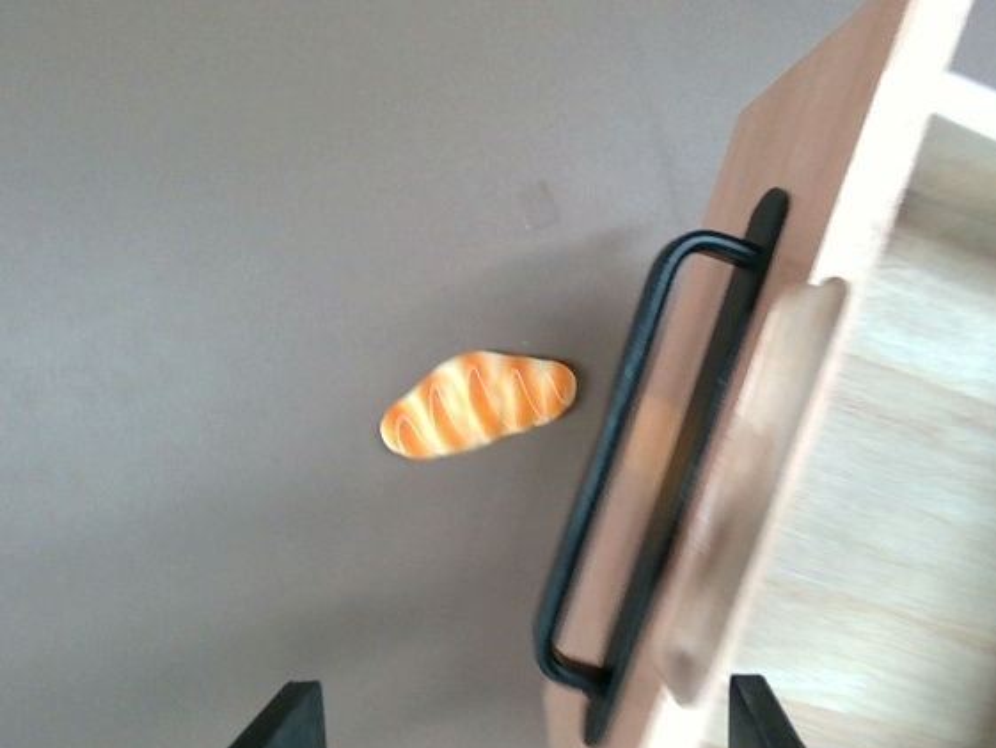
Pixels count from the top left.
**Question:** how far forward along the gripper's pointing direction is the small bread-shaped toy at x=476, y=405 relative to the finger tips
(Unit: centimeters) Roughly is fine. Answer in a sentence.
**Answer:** The approach depth from the fingertips to the small bread-shaped toy at x=476, y=405 is about 30 centimeters.

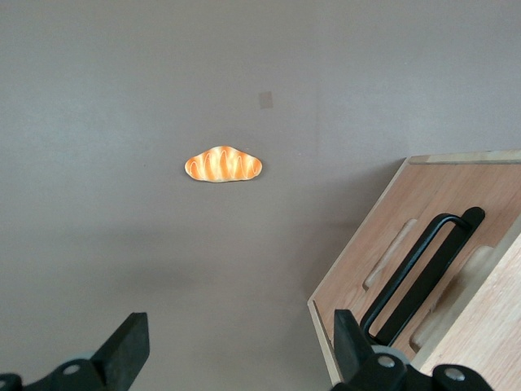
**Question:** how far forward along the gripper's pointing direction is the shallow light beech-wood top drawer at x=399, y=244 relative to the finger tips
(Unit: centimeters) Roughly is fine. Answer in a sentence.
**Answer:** The approach depth from the fingertips to the shallow light beech-wood top drawer at x=399, y=244 is about 27 centimeters.

